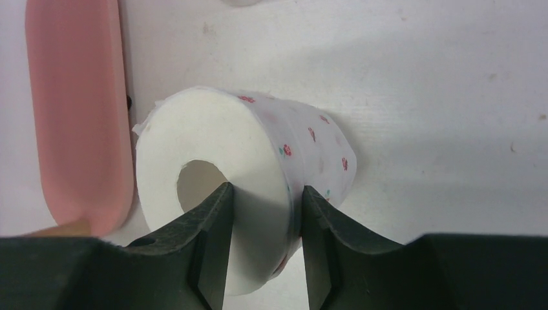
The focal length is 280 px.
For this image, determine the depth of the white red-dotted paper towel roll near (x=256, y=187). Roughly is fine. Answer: ~13 cm.
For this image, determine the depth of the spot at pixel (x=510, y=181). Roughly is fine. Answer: ~22 cm.
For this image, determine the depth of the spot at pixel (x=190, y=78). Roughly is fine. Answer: ~34 cm.
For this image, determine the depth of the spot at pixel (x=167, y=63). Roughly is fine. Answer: ~35 cm.
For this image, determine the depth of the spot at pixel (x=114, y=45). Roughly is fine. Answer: ~35 cm.
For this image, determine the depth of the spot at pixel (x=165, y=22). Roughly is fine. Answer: ~35 cm.
